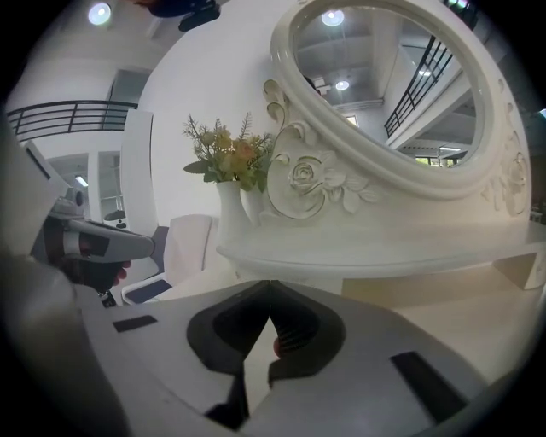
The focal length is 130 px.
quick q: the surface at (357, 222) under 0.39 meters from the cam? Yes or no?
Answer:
Yes
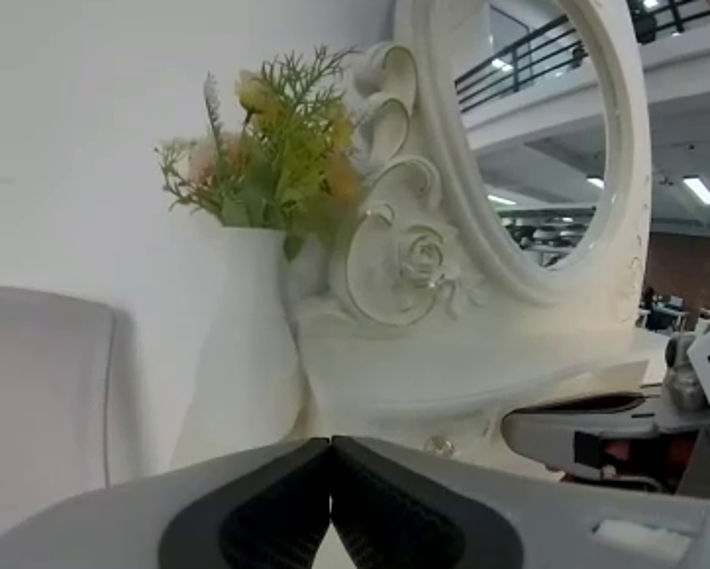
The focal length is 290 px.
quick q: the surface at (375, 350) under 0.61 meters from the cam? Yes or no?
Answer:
Yes
